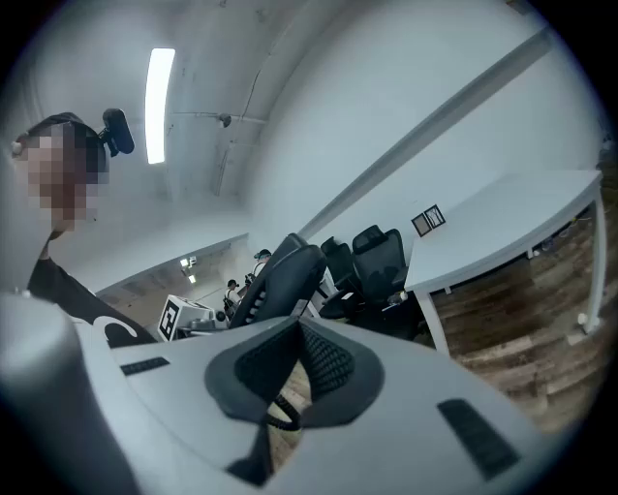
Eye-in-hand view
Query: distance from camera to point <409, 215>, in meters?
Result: approximately 1.162 meters
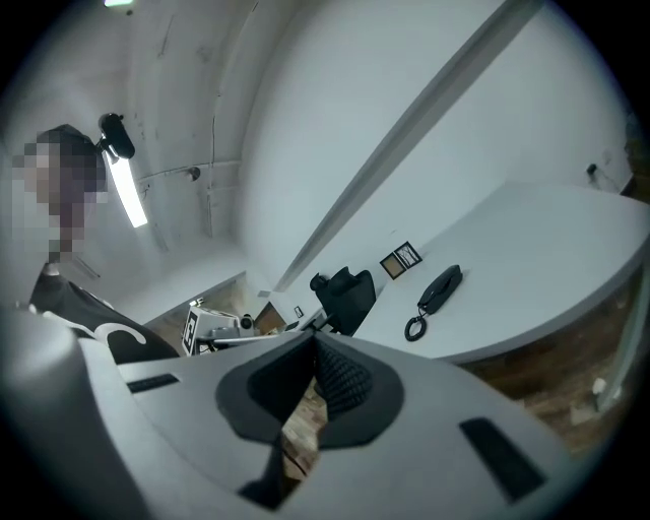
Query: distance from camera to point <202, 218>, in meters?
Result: approximately 2.271 meters
